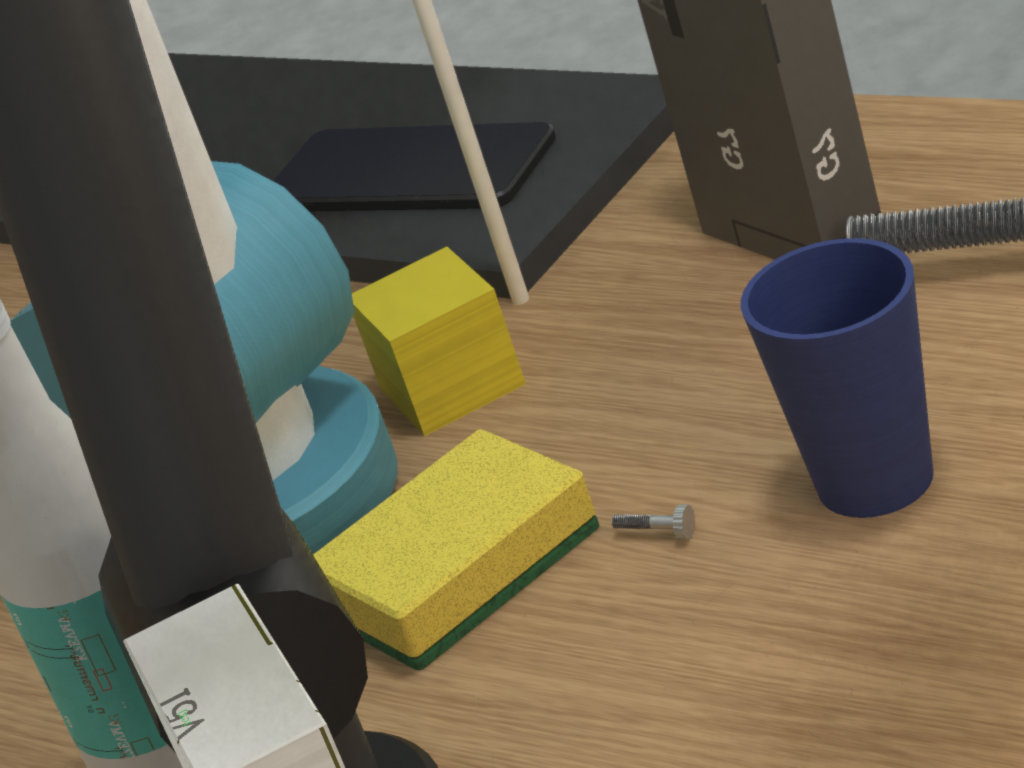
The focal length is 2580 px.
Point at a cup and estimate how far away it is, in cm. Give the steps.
Position in the image: (847, 371)
Opposite edges: (822, 242), (850, 516)
Size in the image = √((850 − 822)² + (516 − 242)²) = 275 px
Real size ≈ 10.9 cm
Distance = focal length × real size / size in the image = 2580 × 10.9 / 275 = 102.3 cm
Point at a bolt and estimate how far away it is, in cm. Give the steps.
Position in the image: (674, 522)
Opposite edges: (611, 522), (694, 522)
Size in the image = 694 − 611 = 83 px
Real size ≈ 3.5 cm
Distance = focal length × real size / size in the image = 2580 × 3.5 / 83 = 108.8 cm
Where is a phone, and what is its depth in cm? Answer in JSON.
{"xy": [410, 166], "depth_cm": 132.8}
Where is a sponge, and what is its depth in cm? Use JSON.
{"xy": [456, 545], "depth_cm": 103.4}
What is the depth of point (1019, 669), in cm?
92.8
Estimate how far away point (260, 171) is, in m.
1.390
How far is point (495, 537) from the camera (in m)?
1.032
